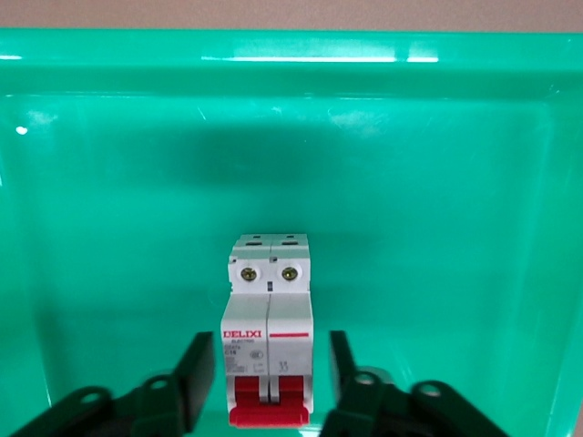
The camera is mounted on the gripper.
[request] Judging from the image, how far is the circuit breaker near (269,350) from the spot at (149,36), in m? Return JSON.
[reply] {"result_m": 0.14}
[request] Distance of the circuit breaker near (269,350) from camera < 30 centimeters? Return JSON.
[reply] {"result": true}
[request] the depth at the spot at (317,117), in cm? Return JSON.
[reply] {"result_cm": 18}
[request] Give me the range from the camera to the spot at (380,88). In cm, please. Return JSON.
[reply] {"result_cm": 17}
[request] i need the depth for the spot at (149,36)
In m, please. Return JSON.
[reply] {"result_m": 0.14}
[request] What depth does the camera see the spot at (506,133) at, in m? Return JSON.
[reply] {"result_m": 0.18}
